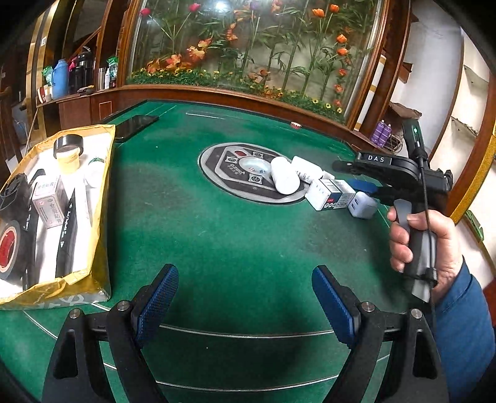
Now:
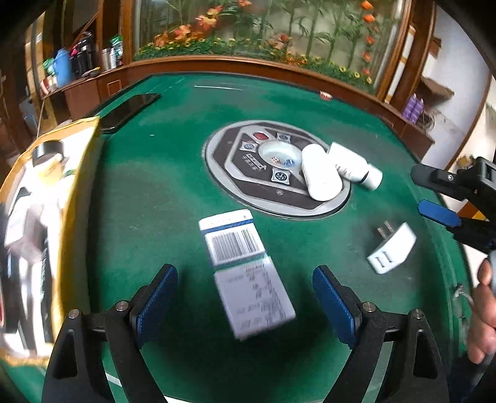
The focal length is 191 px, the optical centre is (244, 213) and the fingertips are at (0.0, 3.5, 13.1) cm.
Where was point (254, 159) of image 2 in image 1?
[236, 167]
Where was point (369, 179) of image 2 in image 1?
[322, 180]
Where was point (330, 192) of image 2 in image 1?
[291, 188]
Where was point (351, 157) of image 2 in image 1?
[308, 165]
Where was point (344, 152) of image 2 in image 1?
[304, 162]
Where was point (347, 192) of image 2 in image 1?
[305, 191]
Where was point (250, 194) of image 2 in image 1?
[233, 188]
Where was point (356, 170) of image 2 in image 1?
[313, 175]
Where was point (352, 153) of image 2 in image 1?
[310, 163]
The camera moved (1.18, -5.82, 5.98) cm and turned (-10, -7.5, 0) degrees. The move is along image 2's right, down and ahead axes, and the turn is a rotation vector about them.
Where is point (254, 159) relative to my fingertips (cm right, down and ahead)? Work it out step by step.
In image 1: (236, 167)
Lens distortion: small
With the camera's turn undone = (236, 167) rotated by (10, 7.5, 0) degrees = (261, 130)
Shift in y = 130 − 159 = -29 px
Pixels from centre = 130 − 213 = -83 px
Depth = (focal length × move down − pixels from centre × move ahead) ÷ shift = (191 × (-5.82) − (-83) × 5.98) ÷ (-29) = (-1111.62 − (-496.34)) ÷ (-29) = -615.28 ÷ (-29) = 21.2 cm
Right of the camera ≈ 1.1 cm
Down from the camera ≈ -6.2 cm
Offset = (right, down, depth) − fingertips = (1.1, -6.2, 21.2) − (0.0, 3.5, 13.1) = (1.1, -9.7, 8.1) cm
Between the fingers? no
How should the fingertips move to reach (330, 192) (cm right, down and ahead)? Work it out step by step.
In image 1: (291, 188)
Lens distortion: small
With the camera's turn undone = (291, 188) rotated by (10, 7.5, 0) degrees = (321, 151)
Shift in y = 151 − 192 = -41 px
Pixels from centre = 151 − 213 = -62 px
Depth = (focal length × move down − pixels from centre × move ahead) ÷ shift = (191 × (-5.82) − (-62) × 5.98) ÷ (-41) = (-1111.62 − (-370.76)) ÷ (-41) = -740.86 ÷ (-41) = 18.1 cm
Right of the camera ≈ 8.8 cm
Down from the camera ≈ -2.2 cm
Offset = (right, down, depth) − fingertips = (8.8, -2.2, 18.1) − (0.0, 3.5, 13.1) = (8.8, -5.7, 5.0) cm
Between the fingers? no
